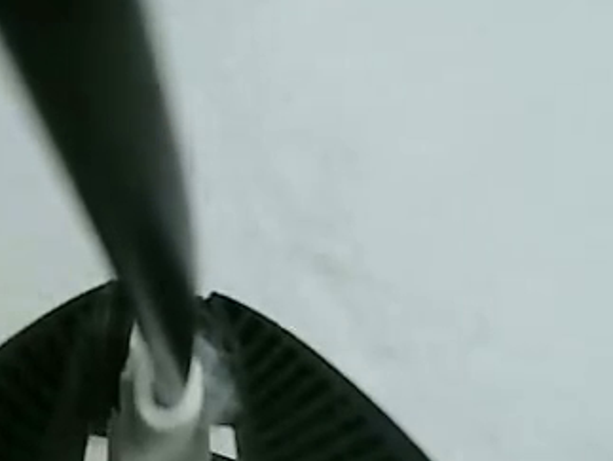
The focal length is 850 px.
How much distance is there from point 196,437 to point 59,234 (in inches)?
5.80

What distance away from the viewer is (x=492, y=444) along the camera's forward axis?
0.218 meters

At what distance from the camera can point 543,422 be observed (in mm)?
220

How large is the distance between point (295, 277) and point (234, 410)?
0.415 ft

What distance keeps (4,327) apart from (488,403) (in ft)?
0.439

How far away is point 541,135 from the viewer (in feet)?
0.830

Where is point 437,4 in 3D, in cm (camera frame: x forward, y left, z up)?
(27.5, -4.1, 7.1)

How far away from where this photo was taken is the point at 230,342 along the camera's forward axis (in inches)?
4.88

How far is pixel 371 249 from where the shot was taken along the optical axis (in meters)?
0.242

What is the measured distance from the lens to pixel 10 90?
0.906 feet

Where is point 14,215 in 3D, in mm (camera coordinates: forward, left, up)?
(256, 90, 5)

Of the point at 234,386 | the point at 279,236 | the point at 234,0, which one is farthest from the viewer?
the point at 234,0

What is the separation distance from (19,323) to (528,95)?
0.532ft

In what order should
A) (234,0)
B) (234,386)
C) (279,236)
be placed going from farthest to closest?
(234,0) > (279,236) > (234,386)

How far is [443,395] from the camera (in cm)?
22.4

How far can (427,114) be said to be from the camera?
259 millimetres

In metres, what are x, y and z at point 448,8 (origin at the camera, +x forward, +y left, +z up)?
(0.274, -0.044, 0.070)

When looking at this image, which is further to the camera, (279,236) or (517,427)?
(279,236)

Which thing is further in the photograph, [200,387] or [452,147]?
[452,147]

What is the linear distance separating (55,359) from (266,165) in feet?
0.489

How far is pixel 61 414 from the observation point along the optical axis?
4.04 inches

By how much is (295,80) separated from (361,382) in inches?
3.82
